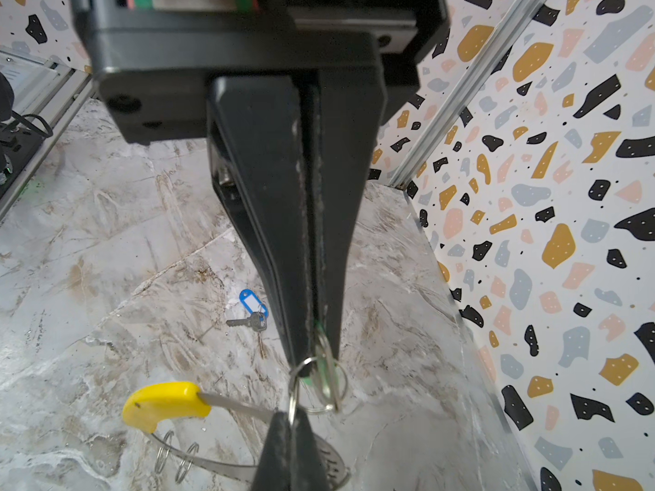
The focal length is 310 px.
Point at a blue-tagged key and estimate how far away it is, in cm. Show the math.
Location: (255, 305)
Endpoints: (242, 291), (263, 316)
Size in pixels = sqrt((263 - 242)^2 + (316 - 291)^2) = 33 px
Actual size ≈ 4.5 cm
Depth = focal length * actual size / size in pixels = 310 * 4.5 / 33 = 42.3 cm
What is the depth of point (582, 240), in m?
0.446
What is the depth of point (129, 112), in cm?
8.2
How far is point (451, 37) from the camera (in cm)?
61.3
